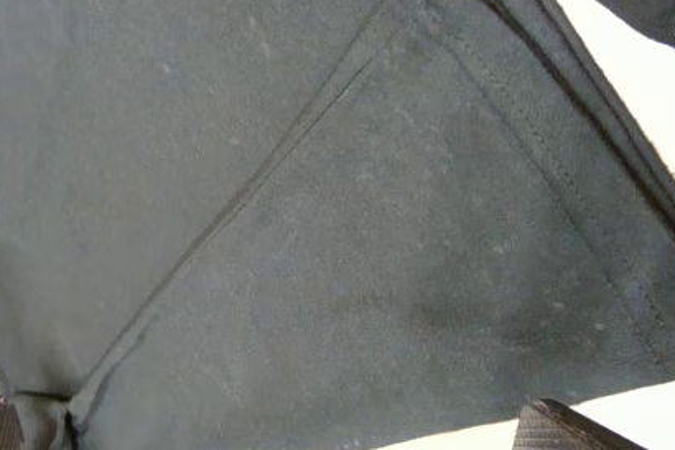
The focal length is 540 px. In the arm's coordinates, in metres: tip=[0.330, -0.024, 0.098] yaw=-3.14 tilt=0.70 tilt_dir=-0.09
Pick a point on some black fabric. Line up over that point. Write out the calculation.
Black fabric: pixel (307, 226)
Where the gripper would land: (483, 247)
Error right in the picture ≈ -0.071 m
Error up in the picture ≈ -0.011 m (as if seen from straight overhead; perspective puts the point's pixel above the landing spot)
Picture right, in the arm's axes = (cos(yaw), sin(yaw)) = (cos(-3.14), sin(-3.14)) = (-1.000, -0.002)
Picture up, in the arm's axes = (-sin(yaw), cos(yaw)) = (0.002, -1.000)
Move = error right × picture right + error up × picture up = -0.071 × (-1.000, -0.002) + (-0.011) × (0.002, -1.000) = (0.071, 0.011) m
Goal = tip + move = (0.330, -0.024) + (0.071, 0.011) = (0.401, -0.013) m
Distance to move = √(0.071² + 0.011²) = 0.072 m
Lined up to begin with (within 0.02 m)? 0.072 ≥ 0.02, so no
